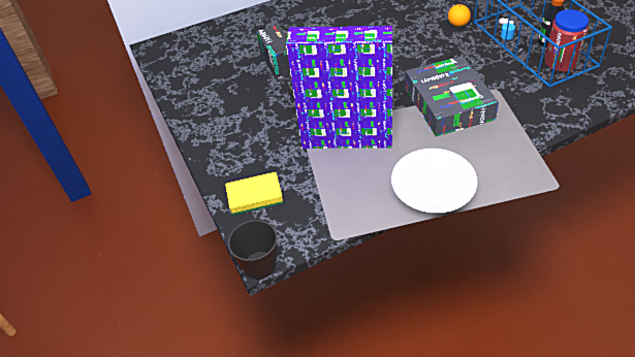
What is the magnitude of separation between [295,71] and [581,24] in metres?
0.711

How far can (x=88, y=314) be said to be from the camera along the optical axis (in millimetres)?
2213

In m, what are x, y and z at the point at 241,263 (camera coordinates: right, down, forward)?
(-0.138, 0.155, 1.136)

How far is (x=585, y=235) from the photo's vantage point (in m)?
2.223

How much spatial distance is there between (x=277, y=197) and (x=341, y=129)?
0.210 meters

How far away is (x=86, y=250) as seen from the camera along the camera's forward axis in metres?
2.398

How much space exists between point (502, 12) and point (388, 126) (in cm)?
62.2

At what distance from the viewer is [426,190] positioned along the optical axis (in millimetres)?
1282

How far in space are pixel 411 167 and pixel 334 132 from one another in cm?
18.8

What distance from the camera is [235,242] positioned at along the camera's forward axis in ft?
3.834

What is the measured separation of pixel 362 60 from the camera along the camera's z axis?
3.929 ft

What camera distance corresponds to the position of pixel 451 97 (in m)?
1.389

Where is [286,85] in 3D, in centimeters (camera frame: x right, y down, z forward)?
(-7.8, -23.7, 155.6)

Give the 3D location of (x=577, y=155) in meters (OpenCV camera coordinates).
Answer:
(1.089, -0.097, 2.486)

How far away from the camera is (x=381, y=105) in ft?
4.212

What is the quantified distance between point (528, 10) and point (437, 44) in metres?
0.302

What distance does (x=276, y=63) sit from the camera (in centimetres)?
153.9

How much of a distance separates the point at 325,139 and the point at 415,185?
230mm
